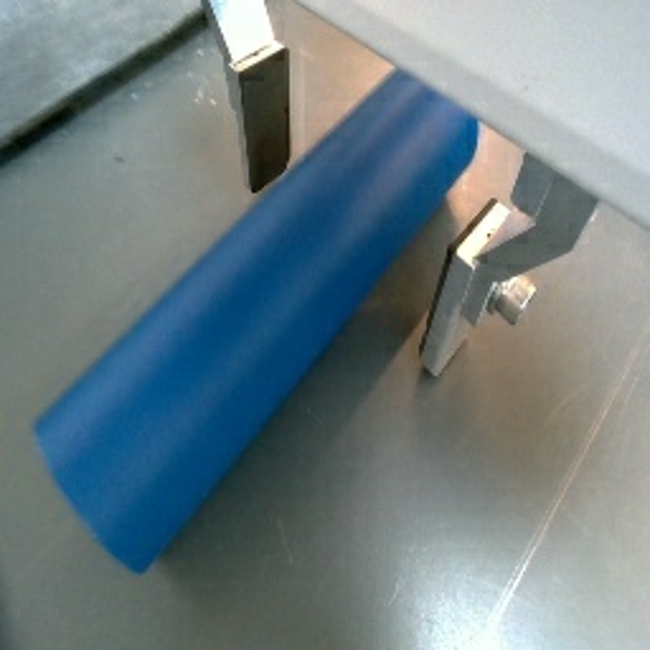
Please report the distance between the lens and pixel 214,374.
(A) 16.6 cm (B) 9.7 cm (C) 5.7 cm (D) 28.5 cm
(B)

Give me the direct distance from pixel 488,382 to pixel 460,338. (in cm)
1.4 cm.

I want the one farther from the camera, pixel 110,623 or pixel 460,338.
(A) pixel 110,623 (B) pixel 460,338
(B)

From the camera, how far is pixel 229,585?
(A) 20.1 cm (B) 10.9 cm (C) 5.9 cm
(B)

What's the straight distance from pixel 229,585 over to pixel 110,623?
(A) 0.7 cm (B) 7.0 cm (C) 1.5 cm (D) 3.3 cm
(D)

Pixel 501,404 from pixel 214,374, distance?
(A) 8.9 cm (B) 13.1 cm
(A)

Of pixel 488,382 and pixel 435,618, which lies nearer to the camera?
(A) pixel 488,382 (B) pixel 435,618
(B)

